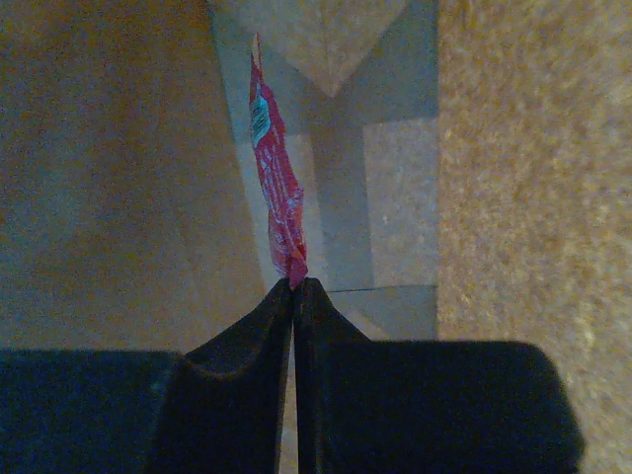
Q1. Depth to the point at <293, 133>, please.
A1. 0.276 m

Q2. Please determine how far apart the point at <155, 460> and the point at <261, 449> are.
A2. 0.042 m

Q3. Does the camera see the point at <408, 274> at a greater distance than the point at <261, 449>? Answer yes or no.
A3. yes

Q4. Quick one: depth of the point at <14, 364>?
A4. 0.033 m

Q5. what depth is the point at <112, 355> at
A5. 0.033 m

